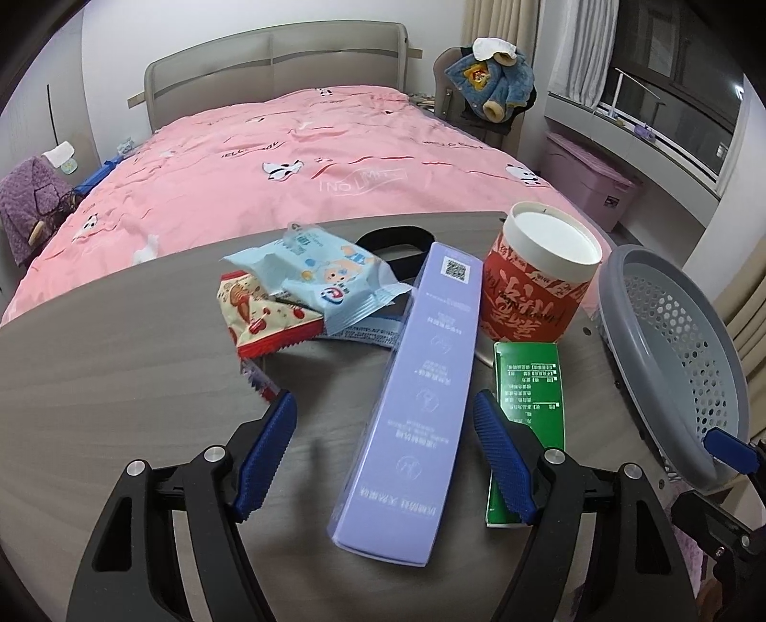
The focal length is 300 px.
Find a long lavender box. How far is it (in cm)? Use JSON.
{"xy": [389, 506], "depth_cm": 7.8}
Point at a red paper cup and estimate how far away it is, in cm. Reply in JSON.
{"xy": [541, 264], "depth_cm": 11.3}
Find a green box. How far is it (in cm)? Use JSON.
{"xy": [527, 370], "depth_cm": 11.4}
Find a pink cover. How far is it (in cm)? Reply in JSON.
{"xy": [339, 152], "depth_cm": 47.7}
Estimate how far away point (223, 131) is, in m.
0.802
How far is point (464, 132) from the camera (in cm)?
103.2
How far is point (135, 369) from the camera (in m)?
0.146
